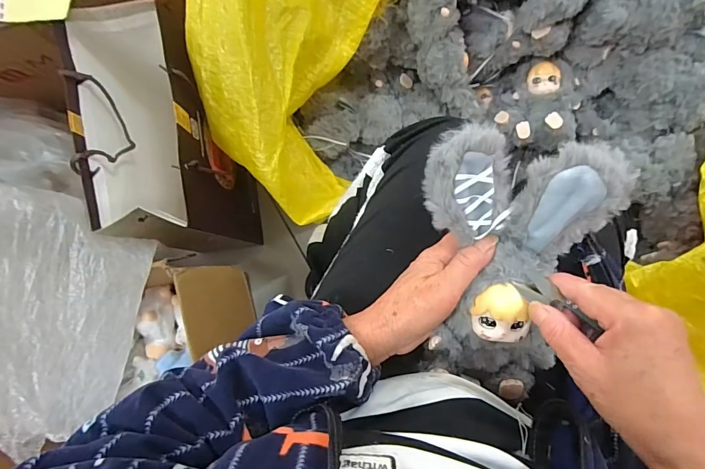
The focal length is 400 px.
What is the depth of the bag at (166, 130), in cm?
61.2
